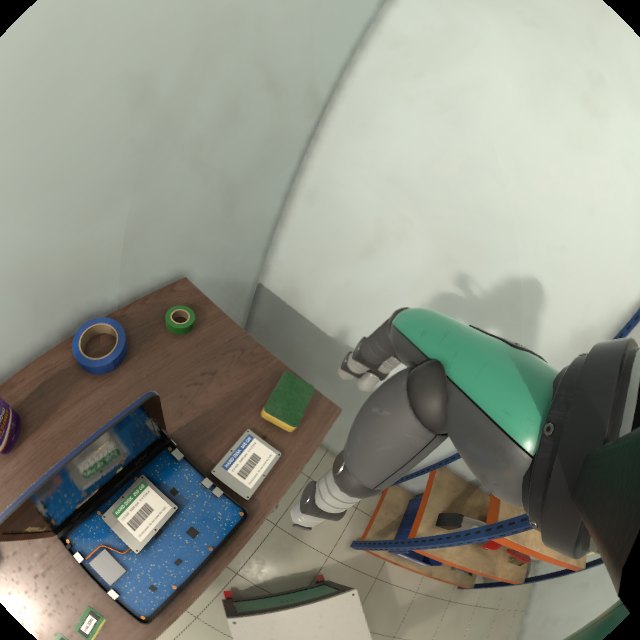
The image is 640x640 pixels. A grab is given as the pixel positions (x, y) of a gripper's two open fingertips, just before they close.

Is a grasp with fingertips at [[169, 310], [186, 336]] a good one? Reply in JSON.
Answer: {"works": true}

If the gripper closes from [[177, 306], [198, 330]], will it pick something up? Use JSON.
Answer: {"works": true}

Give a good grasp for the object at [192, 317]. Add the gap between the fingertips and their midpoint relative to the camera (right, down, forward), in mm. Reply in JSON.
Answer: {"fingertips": [[160, 321], [199, 322]], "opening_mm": 82, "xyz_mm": [-285, 4, 471]}

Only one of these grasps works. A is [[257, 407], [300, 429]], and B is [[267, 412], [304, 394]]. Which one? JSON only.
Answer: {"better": "A", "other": "too_narrow"}

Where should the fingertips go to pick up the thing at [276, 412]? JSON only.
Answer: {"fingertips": [[266, 391], [307, 414]]}

